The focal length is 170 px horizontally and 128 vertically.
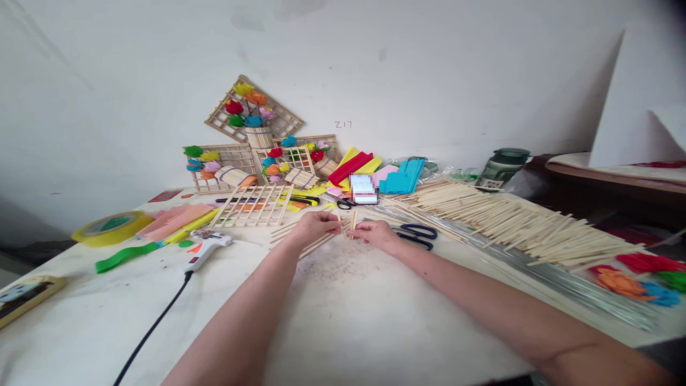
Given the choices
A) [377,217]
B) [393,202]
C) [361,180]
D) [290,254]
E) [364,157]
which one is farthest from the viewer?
[364,157]

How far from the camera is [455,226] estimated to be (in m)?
0.400

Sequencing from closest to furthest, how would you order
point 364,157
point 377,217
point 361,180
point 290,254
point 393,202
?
point 290,254, point 377,217, point 393,202, point 361,180, point 364,157

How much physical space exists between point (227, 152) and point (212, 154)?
0.076 metres

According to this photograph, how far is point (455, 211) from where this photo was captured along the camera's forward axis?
17.18 inches

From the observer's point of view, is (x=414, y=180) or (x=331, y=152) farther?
(x=331, y=152)

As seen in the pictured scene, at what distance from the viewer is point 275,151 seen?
20.29 inches

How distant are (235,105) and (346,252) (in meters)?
0.608

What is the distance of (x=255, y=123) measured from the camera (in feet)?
1.666

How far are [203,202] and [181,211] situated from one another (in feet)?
0.217

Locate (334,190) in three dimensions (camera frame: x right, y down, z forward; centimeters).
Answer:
(-0.9, -0.3, 55.4)

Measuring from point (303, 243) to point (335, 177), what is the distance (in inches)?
12.73

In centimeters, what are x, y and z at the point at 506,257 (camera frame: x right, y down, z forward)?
(32.0, 16.6, 31.7)

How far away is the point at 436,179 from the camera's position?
0.580m

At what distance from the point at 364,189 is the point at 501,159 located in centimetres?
41.1

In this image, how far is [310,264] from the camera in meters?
0.326

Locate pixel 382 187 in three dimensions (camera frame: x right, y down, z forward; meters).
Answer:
(0.154, -0.018, 0.570)

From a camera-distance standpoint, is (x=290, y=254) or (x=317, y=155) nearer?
(x=290, y=254)

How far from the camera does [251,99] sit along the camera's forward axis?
0.469m

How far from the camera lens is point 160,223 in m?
0.442

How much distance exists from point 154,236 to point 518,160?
3.248 ft

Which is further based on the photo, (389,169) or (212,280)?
(389,169)

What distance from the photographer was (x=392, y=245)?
294mm
